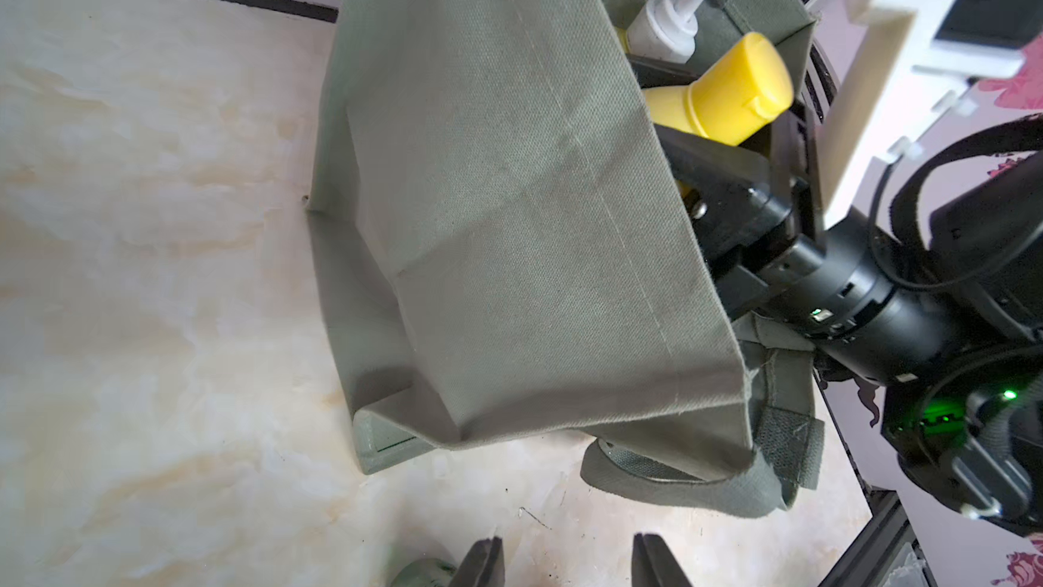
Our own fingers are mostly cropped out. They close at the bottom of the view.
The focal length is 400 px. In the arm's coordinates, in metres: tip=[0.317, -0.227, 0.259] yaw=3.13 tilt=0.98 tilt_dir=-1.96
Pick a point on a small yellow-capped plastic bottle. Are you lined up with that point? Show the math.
Small yellow-capped plastic bottle: at (724, 91)
Going straight down, the gripper lands at: (402, 536)
Offset right in the picture ≈ 0.044 m
Offset up in the picture ≈ 0.139 m
Picture right, in the arm's axes = (cos(yaw), sin(yaw)) = (cos(3.13), sin(3.13)) = (-1.000, 0.012)
Picture up, in the arm's axes = (-sin(yaw), cos(yaw)) = (-0.012, -1.000)
Move = offset right · picture right + offset up · picture up = 0.044 · (-1.000, 0.012) + 0.139 · (-0.012, -1.000) = (-0.046, -0.138) m
New position = tip + move = (0.317, -0.227) + (-0.046, -0.138) = (0.271, -0.365) m
Length of the move = √((-0.046)² + (-0.138)²) = 0.145 m
Lined up (within 0.02 m)? 0.145 ≥ 0.02, so no
